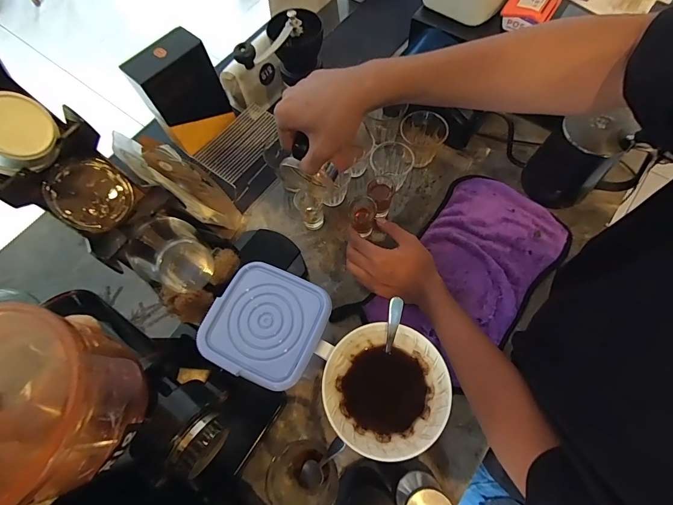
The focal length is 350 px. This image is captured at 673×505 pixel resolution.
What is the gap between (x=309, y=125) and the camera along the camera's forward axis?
35.1 cm

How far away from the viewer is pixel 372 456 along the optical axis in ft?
0.958

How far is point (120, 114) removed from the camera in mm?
2027

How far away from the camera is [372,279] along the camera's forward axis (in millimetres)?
501

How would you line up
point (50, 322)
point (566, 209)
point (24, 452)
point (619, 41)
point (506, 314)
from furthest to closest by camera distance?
point (566, 209) → point (506, 314) → point (619, 41) → point (24, 452) → point (50, 322)

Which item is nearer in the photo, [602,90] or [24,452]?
[24,452]

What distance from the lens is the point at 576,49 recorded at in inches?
11.67

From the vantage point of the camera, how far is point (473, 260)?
1.760 feet

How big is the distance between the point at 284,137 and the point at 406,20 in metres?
0.683

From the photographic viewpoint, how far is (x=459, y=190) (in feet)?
1.928

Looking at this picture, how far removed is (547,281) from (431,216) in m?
0.194

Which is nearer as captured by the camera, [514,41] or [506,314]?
[514,41]

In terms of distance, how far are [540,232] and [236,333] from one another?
18.97 inches

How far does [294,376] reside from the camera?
32.0 cm

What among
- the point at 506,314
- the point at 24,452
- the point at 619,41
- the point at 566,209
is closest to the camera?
the point at 24,452

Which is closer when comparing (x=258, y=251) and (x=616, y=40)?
(x=616, y=40)

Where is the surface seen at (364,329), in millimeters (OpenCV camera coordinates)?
(27, 74, 337)

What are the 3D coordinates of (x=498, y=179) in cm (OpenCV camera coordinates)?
(27.5, -12.3, 59.2)

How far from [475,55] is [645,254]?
8.68 inches

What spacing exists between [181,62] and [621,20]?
53.6 centimetres

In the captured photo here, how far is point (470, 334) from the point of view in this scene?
415 mm

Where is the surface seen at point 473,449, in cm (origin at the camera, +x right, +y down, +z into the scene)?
(17.4, 25.0, 44.4)

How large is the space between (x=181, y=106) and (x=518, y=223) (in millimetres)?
579
